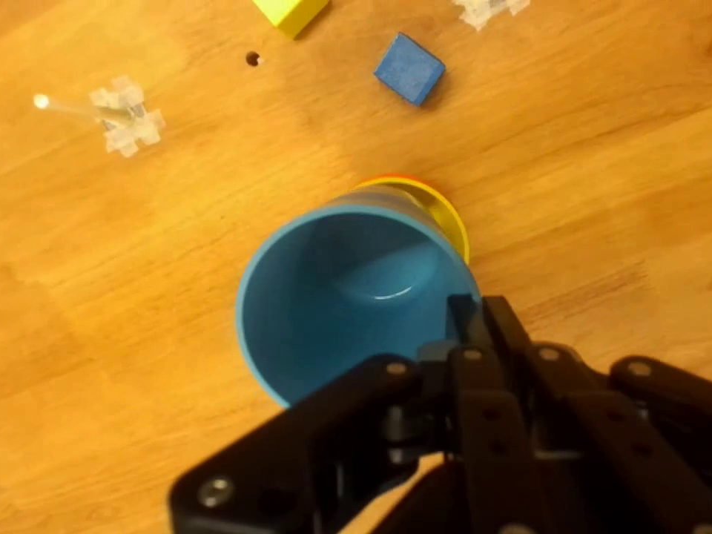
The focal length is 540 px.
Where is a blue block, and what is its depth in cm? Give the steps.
Position in the image: (409, 71)
Edge pixels: (386, 53), (433, 86)
Size in pixels = sqrt((433 - 386)^2 + (86 - 53)^2) = 57 px
Physical size ≈ 3.4 cm
Depth = focal length * physical size / size in pixels = 540 * 3.4 / 57 = 32.2 cm
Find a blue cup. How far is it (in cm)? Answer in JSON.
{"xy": [354, 275], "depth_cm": 24.5}
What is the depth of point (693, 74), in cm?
33.3
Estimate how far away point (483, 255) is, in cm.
37.8
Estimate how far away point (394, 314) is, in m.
0.24
